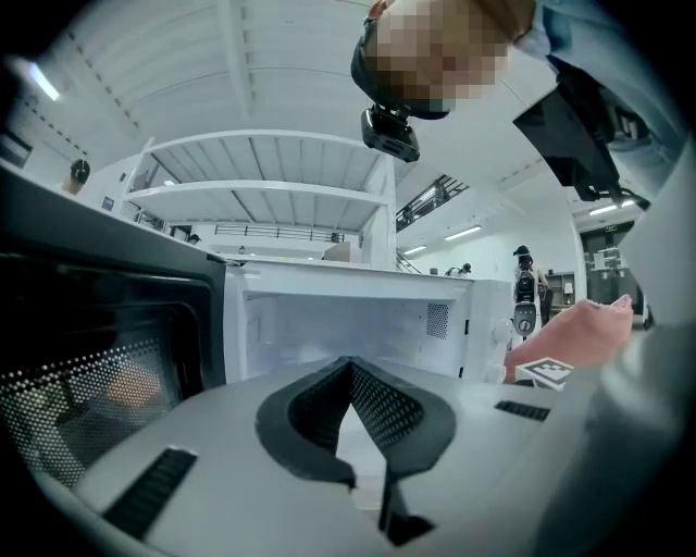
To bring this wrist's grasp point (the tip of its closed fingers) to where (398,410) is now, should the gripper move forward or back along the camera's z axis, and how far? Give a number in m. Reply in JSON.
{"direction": "back", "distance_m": 0.052}

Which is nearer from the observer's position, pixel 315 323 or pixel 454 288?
pixel 454 288

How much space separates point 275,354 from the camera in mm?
365

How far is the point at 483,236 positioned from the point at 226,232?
7.853m

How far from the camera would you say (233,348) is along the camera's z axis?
13.4 cm

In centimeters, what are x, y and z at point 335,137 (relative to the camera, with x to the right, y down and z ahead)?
(-8.1, -90.9, 86.1)

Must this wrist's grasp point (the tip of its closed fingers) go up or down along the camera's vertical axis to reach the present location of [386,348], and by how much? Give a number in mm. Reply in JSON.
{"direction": "down", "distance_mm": 130}

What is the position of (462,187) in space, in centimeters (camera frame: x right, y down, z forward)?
(277.3, -220.6, 319.2)

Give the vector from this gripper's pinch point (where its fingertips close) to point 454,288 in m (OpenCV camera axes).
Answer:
(0.148, -0.038, 0.107)

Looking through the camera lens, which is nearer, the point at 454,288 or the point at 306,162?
the point at 454,288

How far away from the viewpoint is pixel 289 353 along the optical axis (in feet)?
1.291

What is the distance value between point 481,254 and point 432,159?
3.091m

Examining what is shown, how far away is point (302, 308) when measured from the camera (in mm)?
411

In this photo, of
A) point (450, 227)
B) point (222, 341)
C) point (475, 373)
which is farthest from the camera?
point (450, 227)

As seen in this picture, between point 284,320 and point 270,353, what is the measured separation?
8.7cm

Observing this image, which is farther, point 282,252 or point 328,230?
point 282,252

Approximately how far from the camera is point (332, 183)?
4.470 feet

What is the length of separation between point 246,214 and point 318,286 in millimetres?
1300

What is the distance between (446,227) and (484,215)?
3.737ft

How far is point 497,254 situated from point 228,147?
197.11 inches

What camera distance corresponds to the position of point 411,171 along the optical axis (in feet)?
11.673

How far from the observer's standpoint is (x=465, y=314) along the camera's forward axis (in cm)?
22.2

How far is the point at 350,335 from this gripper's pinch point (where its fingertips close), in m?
0.348

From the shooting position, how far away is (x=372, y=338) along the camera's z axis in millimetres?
451

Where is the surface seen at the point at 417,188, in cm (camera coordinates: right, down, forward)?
(201.5, -263.4, 423.8)

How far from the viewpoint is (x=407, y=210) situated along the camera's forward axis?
16.828ft

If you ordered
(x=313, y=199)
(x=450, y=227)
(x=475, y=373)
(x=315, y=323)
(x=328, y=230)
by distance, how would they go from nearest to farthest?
(x=475, y=373), (x=315, y=323), (x=313, y=199), (x=328, y=230), (x=450, y=227)
